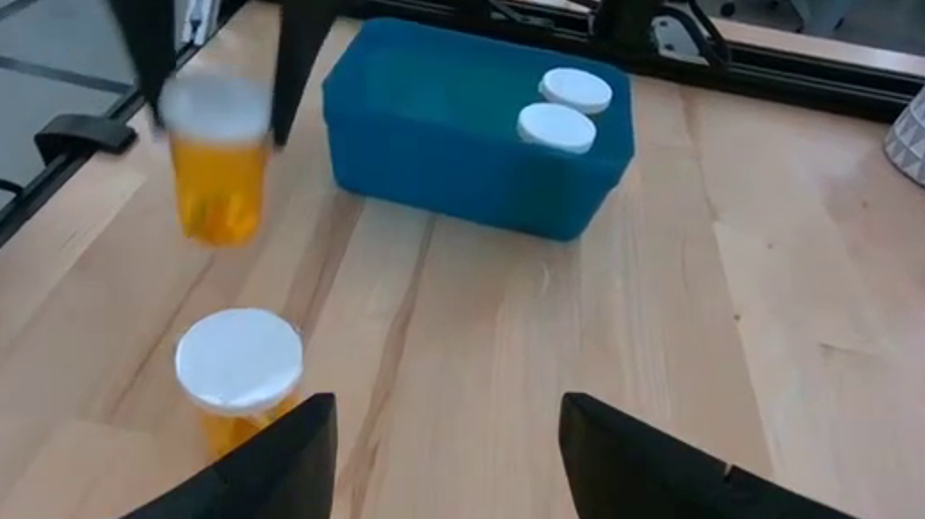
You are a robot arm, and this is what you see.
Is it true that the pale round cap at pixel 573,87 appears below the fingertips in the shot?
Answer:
No.
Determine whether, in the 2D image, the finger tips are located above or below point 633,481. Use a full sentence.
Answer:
In the 2D image, the finger tips are above point 633,481.
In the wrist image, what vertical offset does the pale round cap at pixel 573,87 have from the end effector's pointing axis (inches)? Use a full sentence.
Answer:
On the wrist cam picture, the pale round cap at pixel 573,87 is away from where the fingers aim, vertically, by 2.5 in up.
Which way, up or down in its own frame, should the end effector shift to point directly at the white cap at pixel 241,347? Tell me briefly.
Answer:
The gripper should go down.
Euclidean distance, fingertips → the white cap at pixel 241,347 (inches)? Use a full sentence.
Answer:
The white cap at pixel 241,347 sits 4.7 in from the gripper's fingertips.
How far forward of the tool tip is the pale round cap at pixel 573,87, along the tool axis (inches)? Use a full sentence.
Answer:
Only counting the approach direction, the pale round cap at pixel 573,87 is forward of the fingertip plane by 11.6 in.
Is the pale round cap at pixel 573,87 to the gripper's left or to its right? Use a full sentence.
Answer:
Relative to the end effector, the pale round cap at pixel 573,87 falls on the right.
